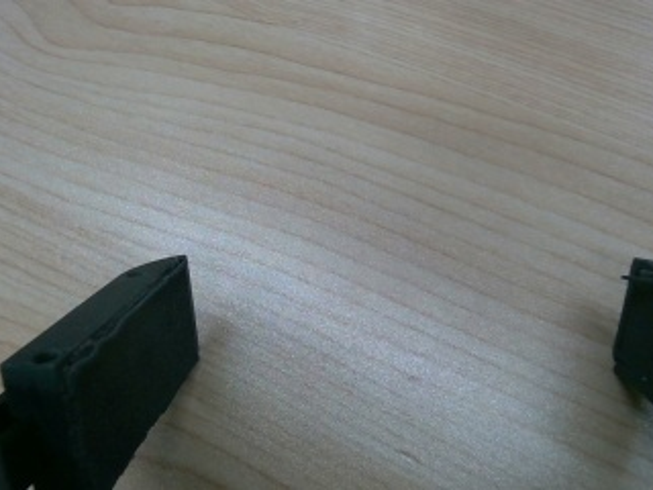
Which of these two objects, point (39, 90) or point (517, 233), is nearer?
point (517, 233)

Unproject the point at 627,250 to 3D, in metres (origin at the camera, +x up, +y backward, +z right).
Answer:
(-0.001, -0.104, 0.075)

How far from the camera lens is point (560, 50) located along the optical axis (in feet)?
0.440

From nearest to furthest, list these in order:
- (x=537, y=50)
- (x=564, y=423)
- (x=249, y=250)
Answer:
(x=564, y=423)
(x=249, y=250)
(x=537, y=50)

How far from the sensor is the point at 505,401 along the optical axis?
0.093m

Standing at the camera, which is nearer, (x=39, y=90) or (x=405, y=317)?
(x=405, y=317)

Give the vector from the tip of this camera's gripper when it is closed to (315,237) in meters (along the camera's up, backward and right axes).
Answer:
(0.008, -0.003, -0.021)

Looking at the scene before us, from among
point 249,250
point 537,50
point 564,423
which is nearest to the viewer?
point 564,423

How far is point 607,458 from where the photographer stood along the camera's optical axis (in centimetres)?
8.6

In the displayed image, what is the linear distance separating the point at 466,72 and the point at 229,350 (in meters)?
0.105

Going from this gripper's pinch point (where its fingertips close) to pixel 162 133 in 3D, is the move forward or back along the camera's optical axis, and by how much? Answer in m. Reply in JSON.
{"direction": "forward", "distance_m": 0.022}

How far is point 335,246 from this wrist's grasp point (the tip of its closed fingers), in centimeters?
1.7

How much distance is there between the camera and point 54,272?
117mm

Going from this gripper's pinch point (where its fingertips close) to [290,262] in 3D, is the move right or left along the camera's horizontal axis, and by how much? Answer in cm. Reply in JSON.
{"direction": "left", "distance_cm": 2.7}

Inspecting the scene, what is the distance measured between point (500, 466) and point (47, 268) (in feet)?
0.383

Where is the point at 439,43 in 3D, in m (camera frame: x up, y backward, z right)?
(0.065, -0.139, 0.036)

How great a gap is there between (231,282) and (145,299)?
0.128 ft

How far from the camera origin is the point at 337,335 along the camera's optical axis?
0.103 meters

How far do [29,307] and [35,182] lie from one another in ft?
0.122

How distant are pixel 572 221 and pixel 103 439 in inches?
4.30

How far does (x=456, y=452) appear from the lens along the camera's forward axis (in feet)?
0.295

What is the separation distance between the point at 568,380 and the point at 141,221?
4.38 inches

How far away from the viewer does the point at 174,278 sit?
8.0cm

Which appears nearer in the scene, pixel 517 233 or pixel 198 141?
pixel 517 233

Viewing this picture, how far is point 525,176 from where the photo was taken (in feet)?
0.379

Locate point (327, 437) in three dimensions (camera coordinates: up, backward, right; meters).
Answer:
(-0.041, -0.094, 0.000)

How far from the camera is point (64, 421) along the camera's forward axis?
58 millimetres
